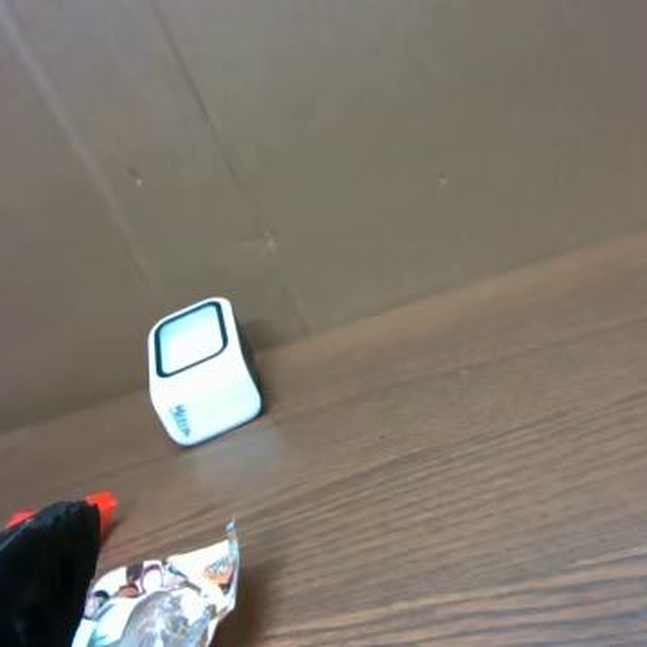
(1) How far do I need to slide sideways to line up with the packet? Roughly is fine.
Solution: left by 12 cm
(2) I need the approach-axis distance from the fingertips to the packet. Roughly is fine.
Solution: 16 cm
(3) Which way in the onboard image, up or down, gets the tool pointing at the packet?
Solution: down
